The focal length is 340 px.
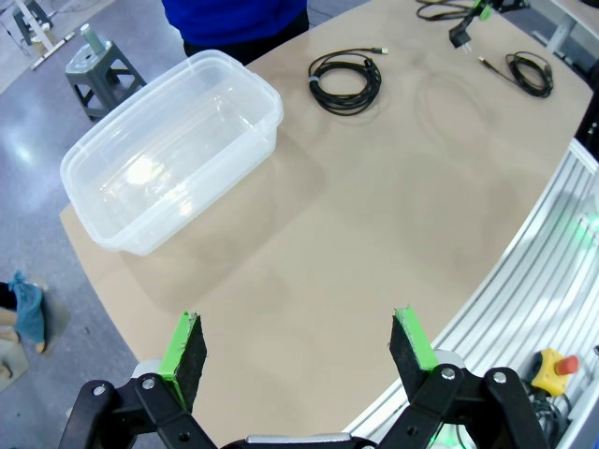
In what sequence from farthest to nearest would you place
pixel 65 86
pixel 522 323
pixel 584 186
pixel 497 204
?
pixel 65 86, pixel 584 186, pixel 522 323, pixel 497 204

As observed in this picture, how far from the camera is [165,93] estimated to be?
0.509 meters

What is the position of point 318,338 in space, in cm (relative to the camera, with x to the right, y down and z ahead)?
(2.9, 14.7, 45.5)

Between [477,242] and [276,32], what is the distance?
0.724 metres

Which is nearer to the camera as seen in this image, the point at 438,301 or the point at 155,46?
the point at 438,301

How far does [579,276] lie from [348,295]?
61.0 cm

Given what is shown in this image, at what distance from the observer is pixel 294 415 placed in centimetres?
41.8

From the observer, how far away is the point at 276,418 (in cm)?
41.7

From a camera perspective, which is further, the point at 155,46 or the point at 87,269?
the point at 155,46

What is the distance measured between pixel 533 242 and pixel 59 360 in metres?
1.923

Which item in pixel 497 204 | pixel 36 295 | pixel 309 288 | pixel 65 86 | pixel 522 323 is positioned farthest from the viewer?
pixel 65 86

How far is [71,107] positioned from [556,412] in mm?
2772

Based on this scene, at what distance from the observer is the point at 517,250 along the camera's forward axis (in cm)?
63.3

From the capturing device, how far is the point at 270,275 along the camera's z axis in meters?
0.488

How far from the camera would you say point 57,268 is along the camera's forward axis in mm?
1455

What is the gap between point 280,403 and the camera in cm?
42.4

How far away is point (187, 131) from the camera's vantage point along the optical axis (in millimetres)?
573

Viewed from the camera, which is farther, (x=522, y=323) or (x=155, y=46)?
(x=155, y=46)

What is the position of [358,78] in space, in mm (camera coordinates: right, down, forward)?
(120, -304, 617)

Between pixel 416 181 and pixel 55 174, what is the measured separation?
2.015 m

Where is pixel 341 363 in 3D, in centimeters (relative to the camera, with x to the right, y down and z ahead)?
(5.9, 18.1, 44.1)

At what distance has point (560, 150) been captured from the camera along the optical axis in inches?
21.71

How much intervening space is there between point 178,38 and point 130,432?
2.479m
